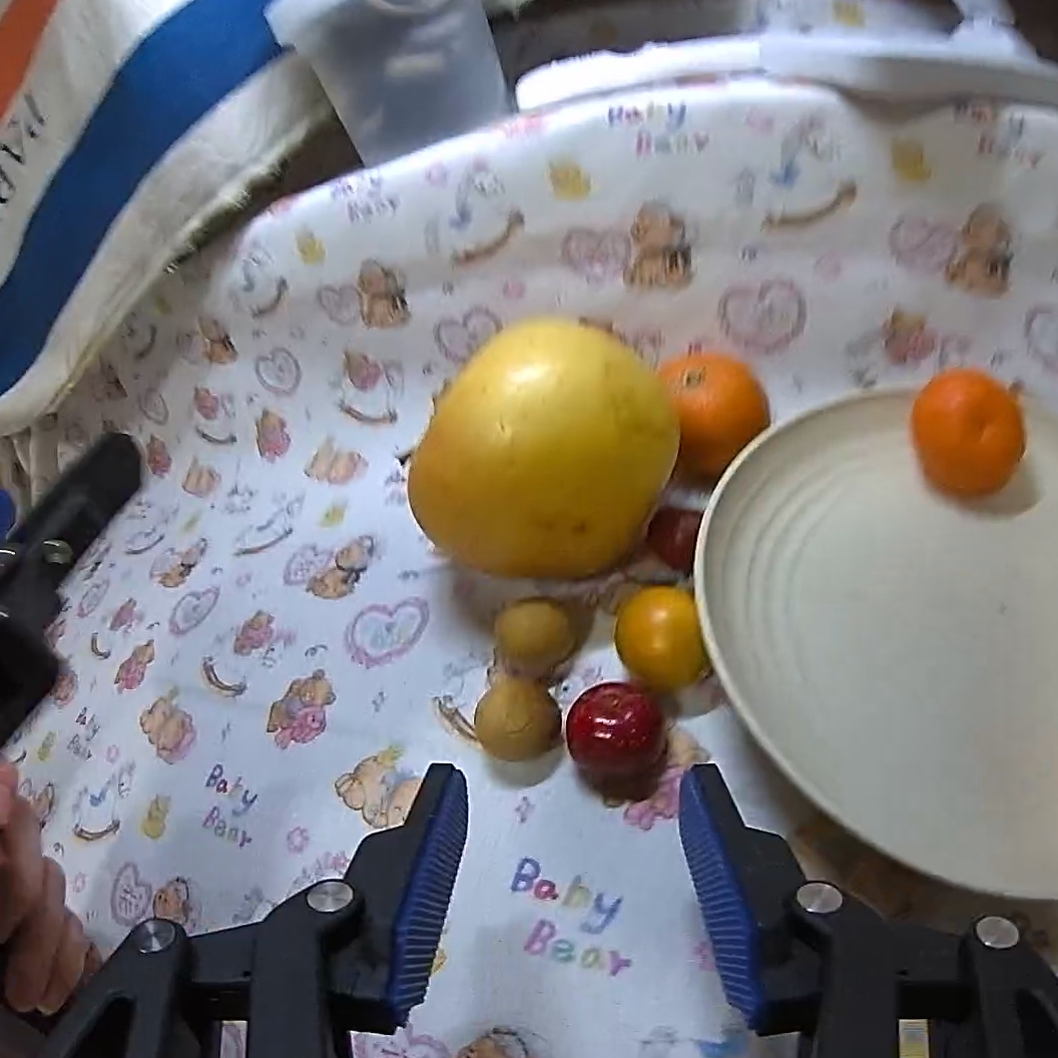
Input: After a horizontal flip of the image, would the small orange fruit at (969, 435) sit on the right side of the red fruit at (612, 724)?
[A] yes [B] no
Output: [B]
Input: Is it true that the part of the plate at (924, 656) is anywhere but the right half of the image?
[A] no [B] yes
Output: [A]
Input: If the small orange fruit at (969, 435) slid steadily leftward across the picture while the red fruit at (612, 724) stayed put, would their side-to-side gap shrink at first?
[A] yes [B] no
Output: [A]
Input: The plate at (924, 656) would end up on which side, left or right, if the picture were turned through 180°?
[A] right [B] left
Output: [B]
